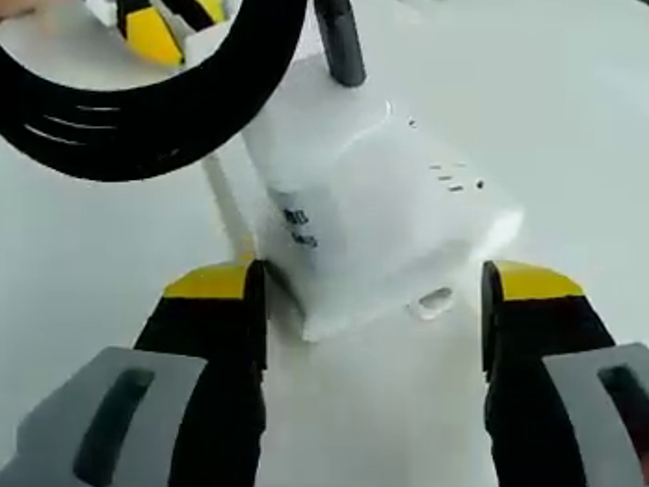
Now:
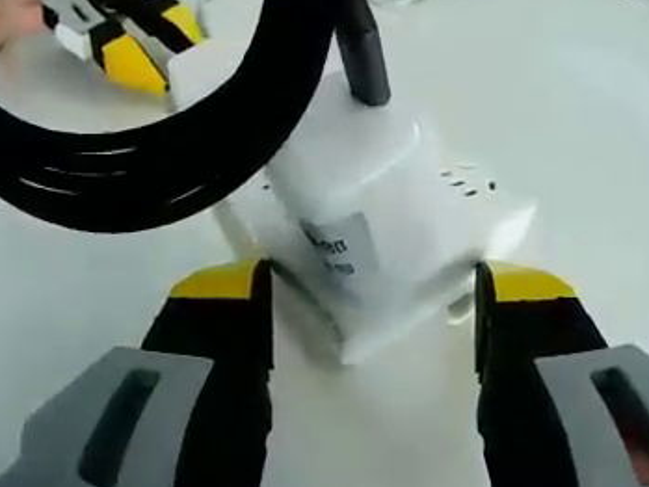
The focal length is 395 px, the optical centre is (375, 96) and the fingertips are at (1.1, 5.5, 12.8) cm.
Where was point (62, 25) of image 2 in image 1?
out of view
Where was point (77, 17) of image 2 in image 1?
out of view
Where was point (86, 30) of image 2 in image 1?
out of view
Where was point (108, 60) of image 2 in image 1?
[131, 29]
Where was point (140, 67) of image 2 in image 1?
[159, 39]
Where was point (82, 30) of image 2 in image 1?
out of view
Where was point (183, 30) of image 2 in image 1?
[206, 10]
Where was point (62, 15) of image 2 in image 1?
out of view
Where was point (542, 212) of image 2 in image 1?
[531, 215]
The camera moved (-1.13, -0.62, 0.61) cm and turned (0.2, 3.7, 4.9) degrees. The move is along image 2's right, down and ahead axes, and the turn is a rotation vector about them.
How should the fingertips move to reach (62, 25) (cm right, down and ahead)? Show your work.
Match in image 1: out of view, so can't triangulate
Estimated depth ~ 19.1 cm
Right of the camera ~ -20.1 cm
Down from the camera ~ -4.6 cm
From the fingertips = (right, down, depth) - fingertips = (-20.1, -4.6, 19.1) - (1.1, 5.5, 12.8) = (-21.2, -10.1, 6.3) cm
Between the fingers? no
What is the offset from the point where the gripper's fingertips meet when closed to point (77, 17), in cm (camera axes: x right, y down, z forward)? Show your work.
Match in image 1: out of view, so can't triangulate
Estimated depth ~ 19.7 cm
Right of the camera ~ -19.3 cm
Down from the camera ~ -5.1 cm
From the fingertips = (right, down, depth) - fingertips = (-19.3, -5.1, 19.7) - (1.1, 5.5, 12.8) = (-20.4, -10.6, 6.9) cm
Between the fingers? no
